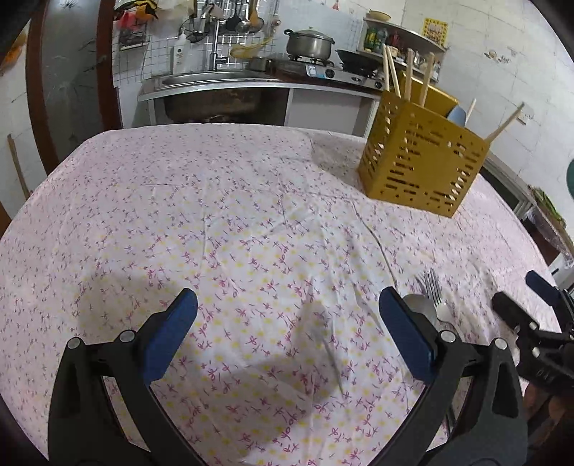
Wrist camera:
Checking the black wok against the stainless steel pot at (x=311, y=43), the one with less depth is the stainless steel pot.
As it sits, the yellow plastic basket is 11.8 centimeters tall.
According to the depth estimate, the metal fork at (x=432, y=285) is 17.5 centimeters from the camera.
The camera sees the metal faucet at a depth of 88.5 centimeters.
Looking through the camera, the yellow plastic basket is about 21.6 centimeters away.
